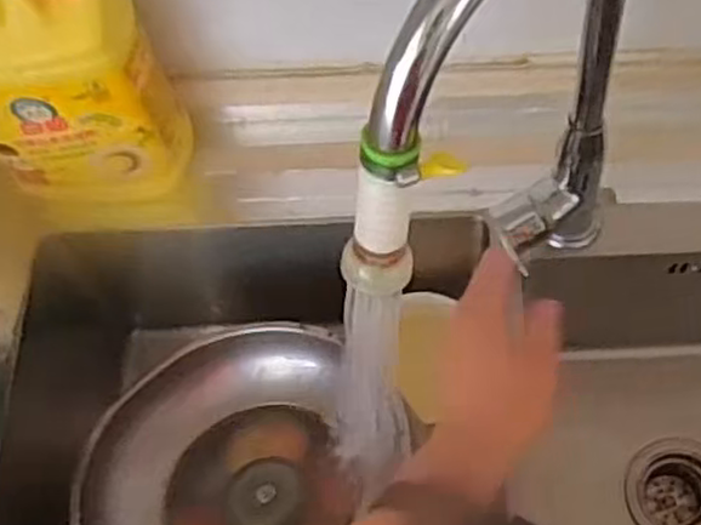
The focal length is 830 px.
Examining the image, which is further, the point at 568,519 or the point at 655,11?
the point at 568,519

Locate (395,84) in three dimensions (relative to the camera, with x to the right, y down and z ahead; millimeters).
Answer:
(23, -82, 394)

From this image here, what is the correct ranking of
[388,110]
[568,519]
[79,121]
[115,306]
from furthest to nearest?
[115,306] > [568,519] > [79,121] > [388,110]

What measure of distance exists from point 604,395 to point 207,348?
1.272ft

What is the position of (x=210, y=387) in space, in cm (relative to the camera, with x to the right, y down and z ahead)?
(-11.6, 10.9, 73.2)

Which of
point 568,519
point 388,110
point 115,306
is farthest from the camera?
point 115,306

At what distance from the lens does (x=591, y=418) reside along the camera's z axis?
800mm

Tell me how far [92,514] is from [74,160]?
28.3 cm

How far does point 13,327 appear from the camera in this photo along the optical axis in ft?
2.40

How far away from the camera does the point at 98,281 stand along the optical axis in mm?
817

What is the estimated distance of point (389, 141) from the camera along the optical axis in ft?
1.34

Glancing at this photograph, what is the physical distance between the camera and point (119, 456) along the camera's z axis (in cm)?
68.8

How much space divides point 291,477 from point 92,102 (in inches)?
13.24

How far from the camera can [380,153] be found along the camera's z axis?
0.41 m

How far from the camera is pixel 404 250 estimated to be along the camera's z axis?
18.99 inches

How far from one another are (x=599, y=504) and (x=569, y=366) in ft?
0.46

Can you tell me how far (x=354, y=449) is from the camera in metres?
0.69

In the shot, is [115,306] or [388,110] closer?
[388,110]

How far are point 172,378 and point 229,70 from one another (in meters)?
0.27

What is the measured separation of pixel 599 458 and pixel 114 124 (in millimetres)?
528

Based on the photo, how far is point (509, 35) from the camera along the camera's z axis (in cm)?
72.2

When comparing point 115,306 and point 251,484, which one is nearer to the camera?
point 251,484

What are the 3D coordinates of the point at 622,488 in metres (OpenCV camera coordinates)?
(0.269, 0.224, 0.772)
